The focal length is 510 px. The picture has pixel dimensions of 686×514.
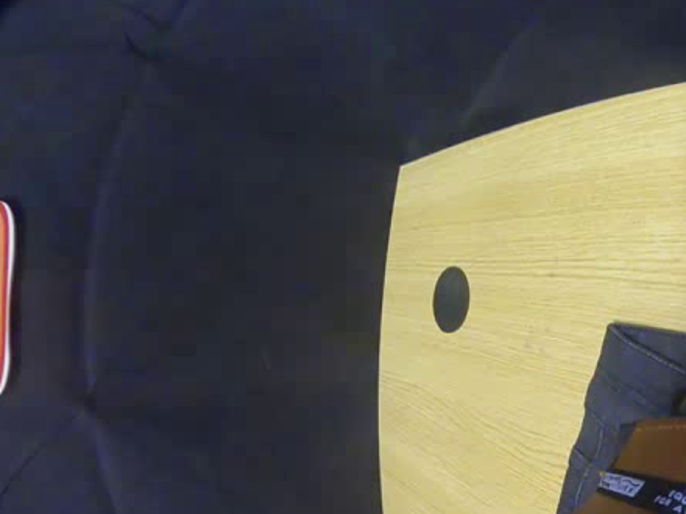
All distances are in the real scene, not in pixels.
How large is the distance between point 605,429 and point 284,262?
338 millimetres

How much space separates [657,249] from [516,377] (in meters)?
0.142

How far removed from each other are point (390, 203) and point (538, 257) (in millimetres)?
248

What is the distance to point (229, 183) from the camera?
1.488 feet

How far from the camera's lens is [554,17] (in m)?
0.479

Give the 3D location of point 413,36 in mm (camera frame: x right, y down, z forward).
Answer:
(42, -257, 478)

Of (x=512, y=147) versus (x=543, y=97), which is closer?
(x=512, y=147)

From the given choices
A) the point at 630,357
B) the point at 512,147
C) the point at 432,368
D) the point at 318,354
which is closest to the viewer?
the point at 630,357

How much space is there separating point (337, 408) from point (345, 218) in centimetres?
21.3

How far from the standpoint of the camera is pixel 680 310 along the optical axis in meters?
0.199

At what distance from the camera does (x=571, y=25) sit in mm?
486

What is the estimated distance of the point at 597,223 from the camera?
26.5 centimetres

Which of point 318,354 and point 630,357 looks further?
point 318,354

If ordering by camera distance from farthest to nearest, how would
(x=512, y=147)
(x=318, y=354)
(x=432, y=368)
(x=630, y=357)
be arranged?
(x=318, y=354) → (x=432, y=368) → (x=512, y=147) → (x=630, y=357)

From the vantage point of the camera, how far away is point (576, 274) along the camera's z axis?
0.898ft

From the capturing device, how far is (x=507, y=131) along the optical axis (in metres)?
0.376

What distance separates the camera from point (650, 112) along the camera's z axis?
0.243m

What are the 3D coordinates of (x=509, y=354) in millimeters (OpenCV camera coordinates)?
(113, 76, 322)

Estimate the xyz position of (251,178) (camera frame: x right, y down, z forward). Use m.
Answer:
(-0.091, -0.083, 0.463)

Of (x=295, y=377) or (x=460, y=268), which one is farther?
(x=295, y=377)

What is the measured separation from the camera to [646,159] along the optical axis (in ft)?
0.784

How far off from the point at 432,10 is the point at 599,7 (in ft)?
0.645

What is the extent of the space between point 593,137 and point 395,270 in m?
0.266
